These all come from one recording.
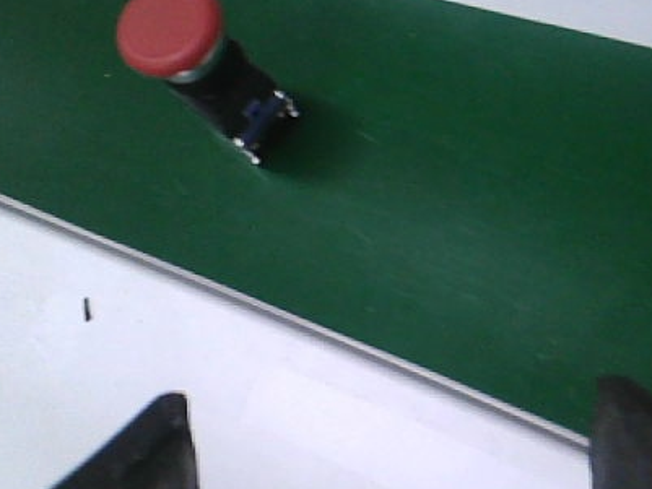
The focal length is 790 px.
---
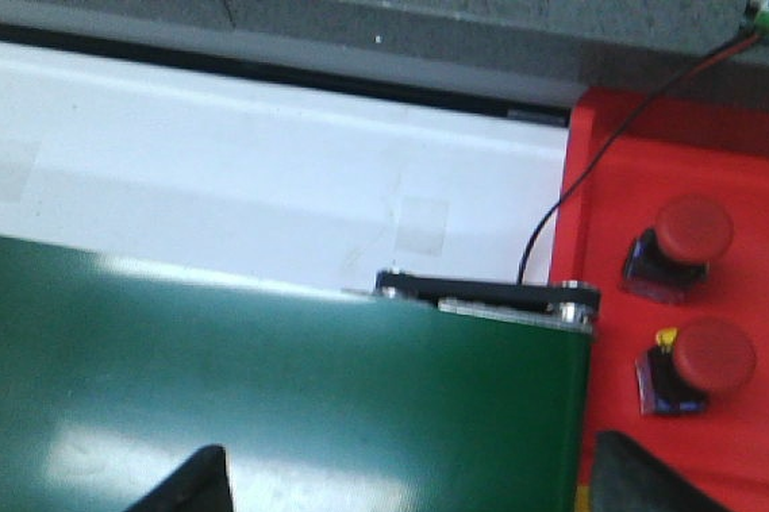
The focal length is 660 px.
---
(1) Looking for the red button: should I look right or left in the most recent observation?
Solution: right
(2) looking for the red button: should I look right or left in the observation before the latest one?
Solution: left
